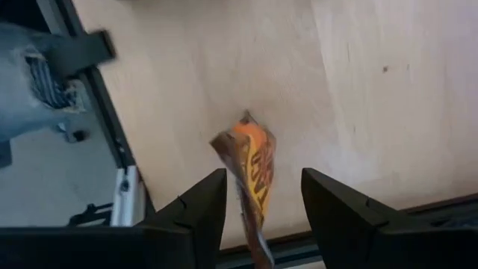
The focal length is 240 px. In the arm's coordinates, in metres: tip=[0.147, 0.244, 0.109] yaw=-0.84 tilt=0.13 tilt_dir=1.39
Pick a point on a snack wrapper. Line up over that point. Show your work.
Snack wrapper: at (252, 161)
Going straight down, the gripper lands at: (263, 144)
Gap right in the picture: about -0.006 m
Gap up in the picture: about -0.007 m
Picture right, in the arm's axes = (cos(yaw), sin(yaw)) = (cos(-0.84), sin(-0.84)) = (0.667, -0.745)
Picture up, in the arm's axes = (-sin(yaw), cos(yaw)) = (0.745, 0.667)
Move = gap right * picture right + gap up * picture up = -0.006 * (0.667, -0.745) + (-0.007) * (0.745, 0.667) = (-0.009, 0.000) m
Goal = tip + move = (0.147, 0.244) + (-0.009, 0.000) = (0.138, 0.244) m
Distance to move = sqrt((-0.009)^2 + 0.000^2) = 0.009 m
Already lined up (within 0.02 m)? 0.009 < 0.02, so yes
